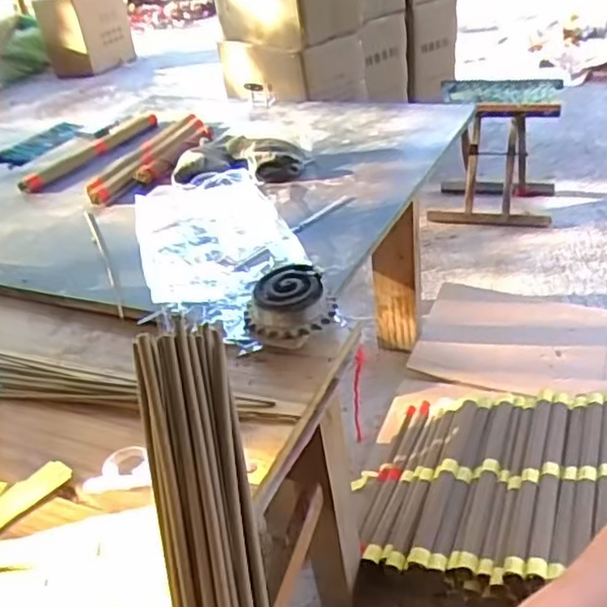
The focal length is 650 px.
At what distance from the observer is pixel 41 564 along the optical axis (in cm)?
44.7

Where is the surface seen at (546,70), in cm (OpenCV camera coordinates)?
(99.4, -95.1, 264.5)

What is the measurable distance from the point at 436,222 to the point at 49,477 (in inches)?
51.70

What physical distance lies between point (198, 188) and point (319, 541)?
480 mm

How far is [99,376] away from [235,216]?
28.1 cm

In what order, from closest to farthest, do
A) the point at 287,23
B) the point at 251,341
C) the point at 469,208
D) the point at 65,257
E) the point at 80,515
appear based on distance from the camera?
the point at 80,515, the point at 251,341, the point at 65,257, the point at 469,208, the point at 287,23

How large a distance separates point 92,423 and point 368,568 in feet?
1.448

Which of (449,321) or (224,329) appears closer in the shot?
(224,329)

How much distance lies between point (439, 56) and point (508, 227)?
101.0 cm

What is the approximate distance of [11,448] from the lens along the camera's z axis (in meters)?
0.549

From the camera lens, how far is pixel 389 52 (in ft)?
6.841

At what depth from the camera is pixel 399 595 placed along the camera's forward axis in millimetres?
837

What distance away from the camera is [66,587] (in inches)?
17.01

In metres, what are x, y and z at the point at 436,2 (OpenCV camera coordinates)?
(0.449, -1.015, 2.186)

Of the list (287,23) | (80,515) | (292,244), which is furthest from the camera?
(287,23)

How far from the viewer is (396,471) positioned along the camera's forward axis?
0.967 metres

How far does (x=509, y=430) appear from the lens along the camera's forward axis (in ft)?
2.988

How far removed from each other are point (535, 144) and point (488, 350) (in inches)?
39.41

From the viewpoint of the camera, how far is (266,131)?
3.847 ft

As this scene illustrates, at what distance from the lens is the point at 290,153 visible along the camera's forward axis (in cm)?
93.5

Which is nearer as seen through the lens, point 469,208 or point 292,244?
point 292,244

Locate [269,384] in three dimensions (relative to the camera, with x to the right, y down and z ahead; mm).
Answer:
(-31, 73, 578)
